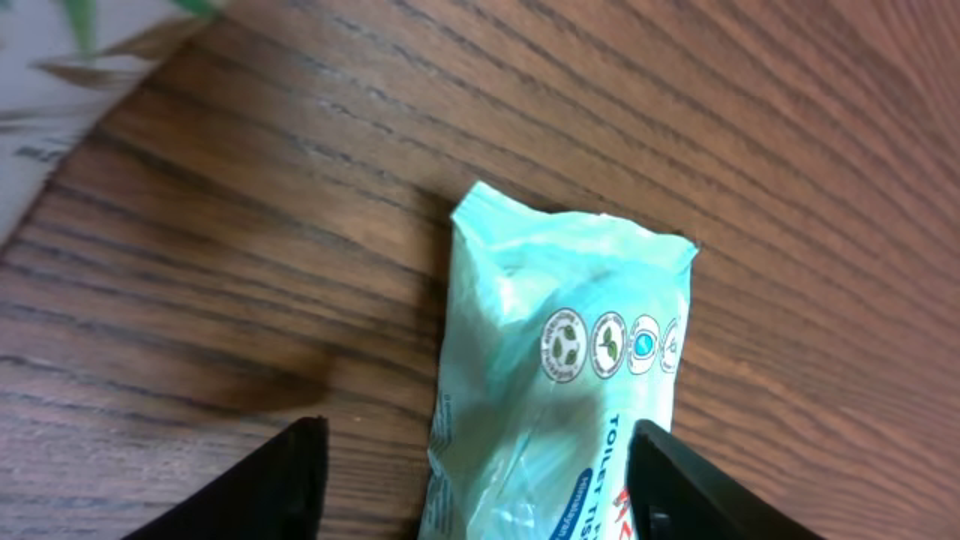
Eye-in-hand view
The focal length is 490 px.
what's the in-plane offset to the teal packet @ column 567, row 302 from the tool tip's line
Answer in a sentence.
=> To face the teal packet @ column 567, row 302 head-on, the hand should translate 2.0 cm right and 2.1 cm up.
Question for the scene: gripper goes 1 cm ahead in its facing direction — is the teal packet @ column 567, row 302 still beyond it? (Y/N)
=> Y.
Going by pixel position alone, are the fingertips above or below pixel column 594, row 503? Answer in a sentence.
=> In the shot, the fingertips are above pixel column 594, row 503.
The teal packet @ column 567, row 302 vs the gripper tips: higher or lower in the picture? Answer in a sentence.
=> In the picture, the teal packet @ column 567, row 302 appears higher than the gripper tips.
